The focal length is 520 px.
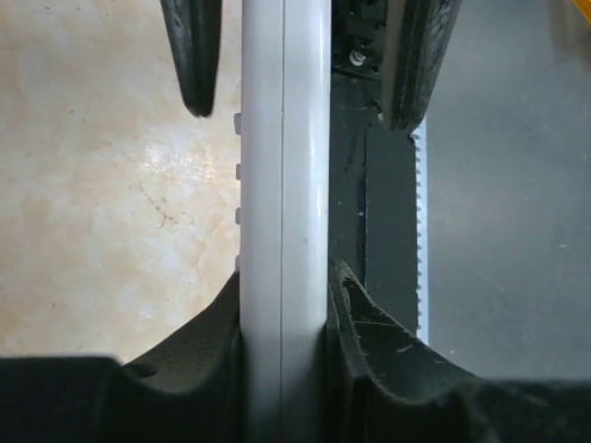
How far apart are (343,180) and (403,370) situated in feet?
1.113

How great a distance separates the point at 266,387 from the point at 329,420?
0.047ft

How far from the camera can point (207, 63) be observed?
101mm

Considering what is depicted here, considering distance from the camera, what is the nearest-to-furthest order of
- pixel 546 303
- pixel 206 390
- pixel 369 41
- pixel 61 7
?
pixel 206 390, pixel 61 7, pixel 369 41, pixel 546 303

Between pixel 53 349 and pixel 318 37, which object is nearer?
pixel 318 37

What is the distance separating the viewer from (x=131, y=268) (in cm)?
32.2

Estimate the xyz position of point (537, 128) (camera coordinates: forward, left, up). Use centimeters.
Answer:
(54.1, -25.6, 9.9)

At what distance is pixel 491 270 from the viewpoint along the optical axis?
471 millimetres

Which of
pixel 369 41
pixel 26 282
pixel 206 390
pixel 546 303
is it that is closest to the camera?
pixel 206 390

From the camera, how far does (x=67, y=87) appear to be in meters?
0.318

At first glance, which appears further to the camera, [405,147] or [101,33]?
[405,147]

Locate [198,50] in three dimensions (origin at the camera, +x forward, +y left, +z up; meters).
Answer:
(0.098, 0.019, 0.033)

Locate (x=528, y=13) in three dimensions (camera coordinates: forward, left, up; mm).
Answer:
(566, -260, 233)

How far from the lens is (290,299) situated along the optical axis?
0.093 m

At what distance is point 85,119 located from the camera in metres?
0.321

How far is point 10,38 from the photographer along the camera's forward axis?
306 millimetres

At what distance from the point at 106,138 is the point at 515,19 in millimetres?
457

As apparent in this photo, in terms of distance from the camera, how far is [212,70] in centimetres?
10.3

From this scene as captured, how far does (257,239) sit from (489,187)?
44.0 centimetres

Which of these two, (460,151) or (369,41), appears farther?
(460,151)

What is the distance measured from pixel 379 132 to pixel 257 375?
1.188 ft

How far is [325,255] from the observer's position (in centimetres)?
9.6

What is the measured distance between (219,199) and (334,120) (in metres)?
0.120
